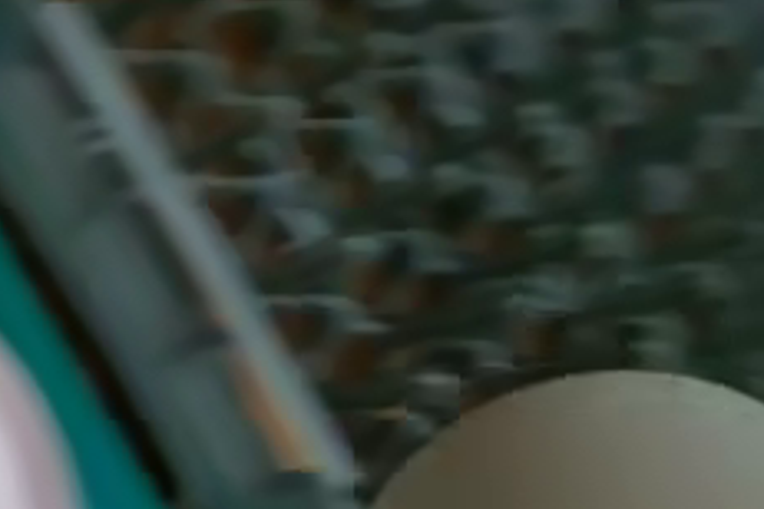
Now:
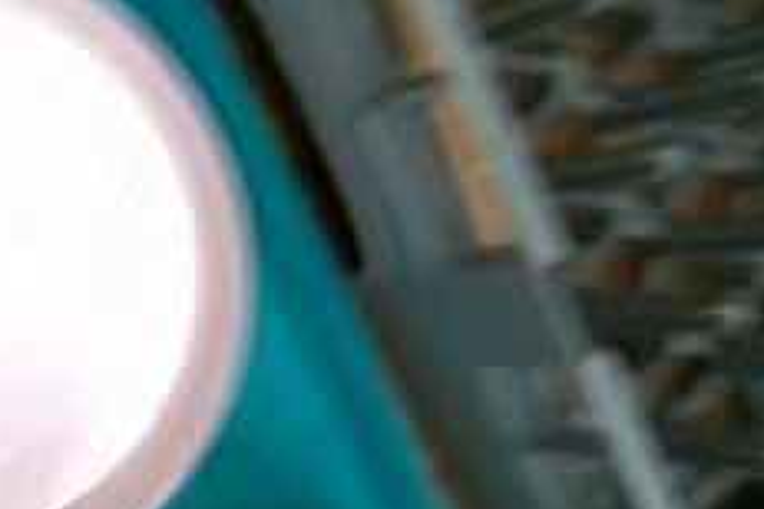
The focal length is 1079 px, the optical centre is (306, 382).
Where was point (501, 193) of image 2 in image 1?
[291, 427]
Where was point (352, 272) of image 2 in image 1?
[170, 499]
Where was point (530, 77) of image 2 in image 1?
[307, 315]
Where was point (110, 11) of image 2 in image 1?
out of view
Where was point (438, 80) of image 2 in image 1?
[227, 339]
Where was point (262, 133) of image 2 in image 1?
[76, 388]
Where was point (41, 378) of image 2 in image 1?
out of view
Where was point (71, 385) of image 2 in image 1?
out of view
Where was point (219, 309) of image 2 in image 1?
out of view
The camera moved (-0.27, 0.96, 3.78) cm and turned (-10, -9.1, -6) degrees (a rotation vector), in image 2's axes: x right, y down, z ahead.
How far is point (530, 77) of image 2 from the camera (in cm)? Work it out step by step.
In image 1: (307, 315)
Lens distortion: small
Corrected for the turn = (307, 315) rotated by (10, 9.1, 6) degrees = (500, 129)
Parallax in y = 129 - 77 = 52 px
Pixels from centre = 129 - 382 = -253 px
Depth = (focal length × move down - pixels from centre × move ahead) / parallax = (1079 × 0.96 - (-253) × 3.78) / 52 = (1035.84 - (-956.34)) / 52 = 1992.18 / 52 = 38.3 cm
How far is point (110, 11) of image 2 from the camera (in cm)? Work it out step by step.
In image 1: out of view, so can't triangulate
Depth ≈ 31.0 cm
